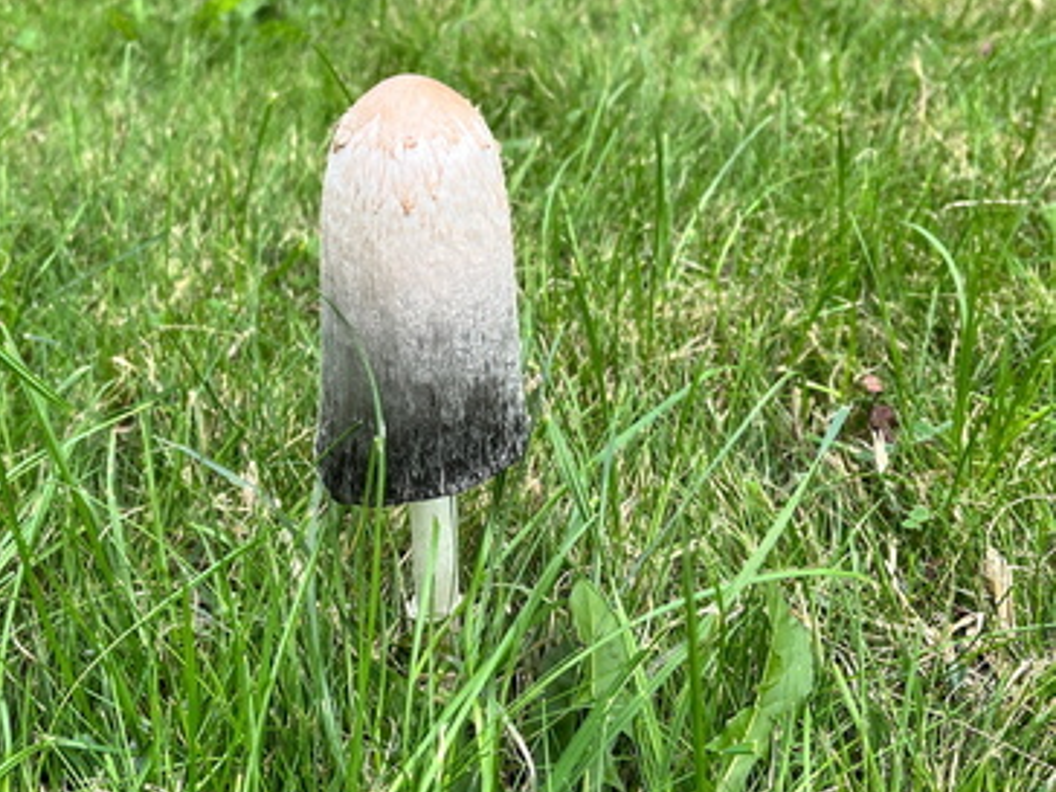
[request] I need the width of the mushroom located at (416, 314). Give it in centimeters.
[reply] 5 cm
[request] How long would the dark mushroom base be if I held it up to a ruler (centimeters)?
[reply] 5 cm
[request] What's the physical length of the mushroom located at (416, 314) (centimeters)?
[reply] 13 cm
